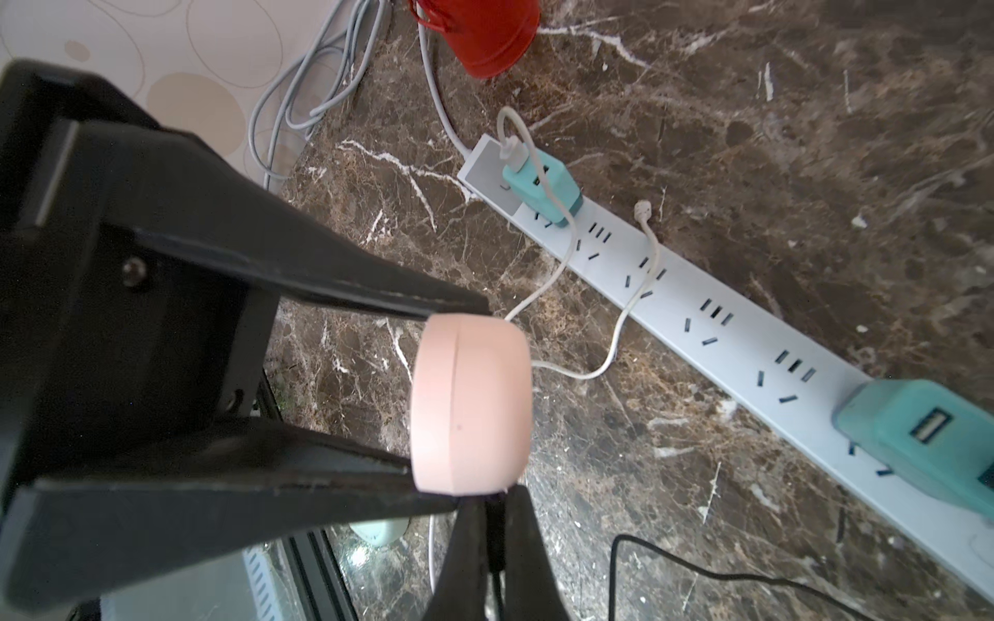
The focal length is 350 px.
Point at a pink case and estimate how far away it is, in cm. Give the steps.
Location: (471, 386)
Opposite edges: (410, 404), (531, 404)
Size in the image = 531 - 410 = 121 px
Actual size ~ 2.5 cm
Depth = focal length * actual size / size in the image = 350 * 2.5 / 121 = 7.2 cm
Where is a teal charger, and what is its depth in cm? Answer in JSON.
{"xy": [902, 412], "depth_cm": 12.2}
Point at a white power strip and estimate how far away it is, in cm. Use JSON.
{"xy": [764, 363], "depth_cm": 18.0}
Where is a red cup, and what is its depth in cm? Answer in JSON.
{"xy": [488, 29], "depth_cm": 30.9}
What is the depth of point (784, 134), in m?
0.22
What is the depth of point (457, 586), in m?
0.06
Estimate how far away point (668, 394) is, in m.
0.23
